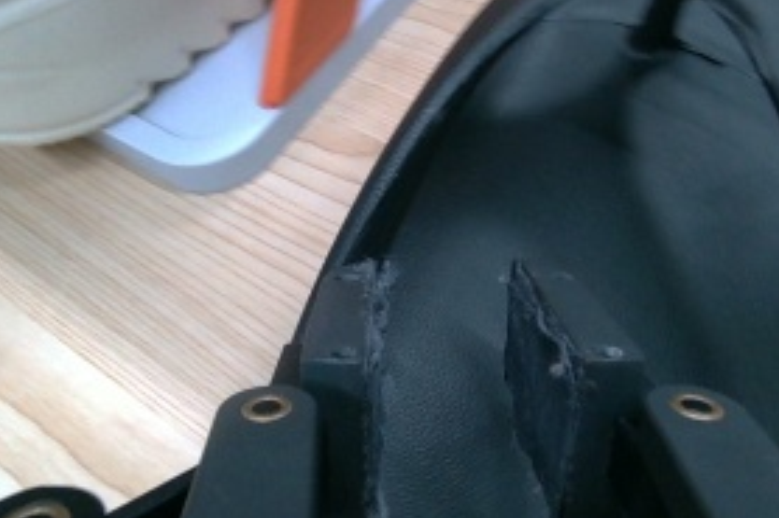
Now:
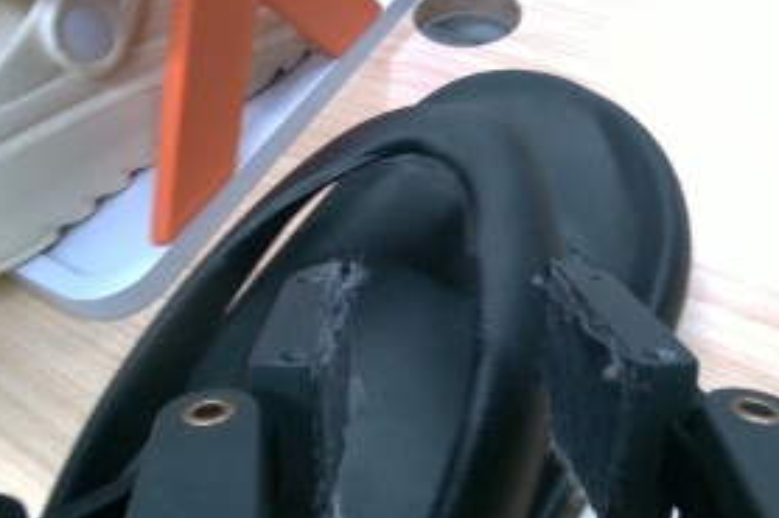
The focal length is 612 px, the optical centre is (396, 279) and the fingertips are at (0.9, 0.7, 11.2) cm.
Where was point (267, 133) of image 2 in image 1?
out of view
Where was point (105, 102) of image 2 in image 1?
out of view
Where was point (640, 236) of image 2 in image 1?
out of view
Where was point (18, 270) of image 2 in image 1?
[106, 130]
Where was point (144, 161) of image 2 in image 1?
[247, 12]
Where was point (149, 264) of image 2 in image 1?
[256, 130]
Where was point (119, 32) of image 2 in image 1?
out of view
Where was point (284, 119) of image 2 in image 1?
out of view
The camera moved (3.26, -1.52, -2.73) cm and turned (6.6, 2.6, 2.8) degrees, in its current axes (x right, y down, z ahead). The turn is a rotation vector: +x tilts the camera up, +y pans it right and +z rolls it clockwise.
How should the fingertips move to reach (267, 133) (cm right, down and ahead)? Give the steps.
Same point in image 1: out of view, so can't triangulate
Depth by eye ≈ 23.2 cm
Right of the camera = (x − centre x) × depth ÷ focal length = (267 − 396) × 23.2 ÷ 612 = -4.9 cm
Down from the camera = (y − centre y) × depth ÷ focal length = (133 − 279) × 23.2 ÷ 612 = -5.5 cm
From the fingertips = (right, down, depth) − fingertips = (-4.9, -5.5, 23.2) − (0.9, 0.7, 11.2) = (-5.8, -6.2, 12.0) cm
If I closed now, would that point be between the fingertips? no
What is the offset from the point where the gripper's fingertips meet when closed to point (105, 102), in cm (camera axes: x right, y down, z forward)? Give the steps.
Same point in image 1: out of view, so can't triangulate
Depth by eye ≈ 19.6 cm
Right of the camera = (x − centre x) × depth ÷ focal length = (105 − 396) × 19.6 ÷ 612 = -9.3 cm
Down from the camera = (y − centre y) × depth ÷ focal length = (102 − 279) × 19.6 ÷ 612 = -5.7 cm
From the fingertips = (right, down, depth) − fingertips = (-9.3, -5.7, 19.6) − (0.9, 0.7, 11.2) = (-10.2, -6.4, 8.4) cm
If I closed now, would that point be between the fingertips? no
